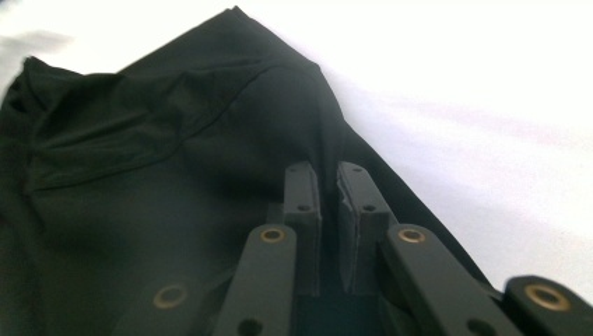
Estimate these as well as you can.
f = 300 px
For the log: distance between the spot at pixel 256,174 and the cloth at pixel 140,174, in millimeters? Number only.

69

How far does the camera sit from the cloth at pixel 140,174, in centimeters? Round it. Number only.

17

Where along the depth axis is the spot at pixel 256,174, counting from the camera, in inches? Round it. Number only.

6

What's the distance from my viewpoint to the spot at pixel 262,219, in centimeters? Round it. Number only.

14

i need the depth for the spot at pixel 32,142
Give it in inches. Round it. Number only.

8

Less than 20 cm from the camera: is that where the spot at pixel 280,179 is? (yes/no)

yes

